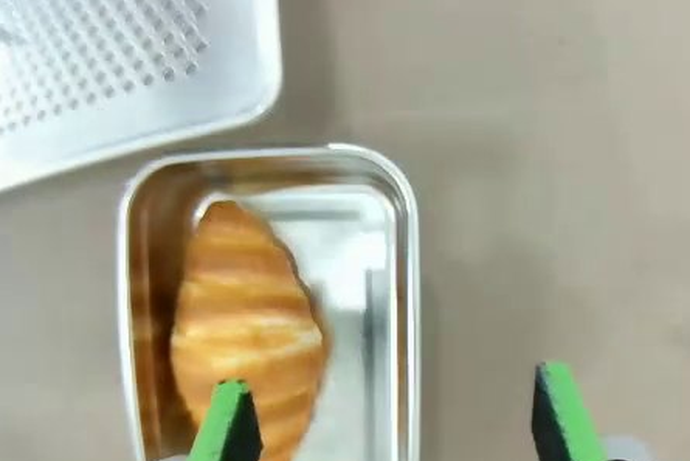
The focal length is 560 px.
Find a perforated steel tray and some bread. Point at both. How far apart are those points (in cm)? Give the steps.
Perforated steel tray: at (96, 22), depth ≈ 24.4 cm
Bread: at (245, 320), depth ≈ 22.9 cm
Gap in the image plane ≈ 18.0 cm
Depth gap = 24.4 - 22.9 = 1.5 cm
Straight-line distance = √(gap in the image plane² + depth gap²) = √(18.0² + 1.5²) = 18.1 cm
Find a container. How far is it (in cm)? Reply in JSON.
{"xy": [338, 204], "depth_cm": 25.9}
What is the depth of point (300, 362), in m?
0.238
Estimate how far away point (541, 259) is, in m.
0.262
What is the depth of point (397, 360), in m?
0.256
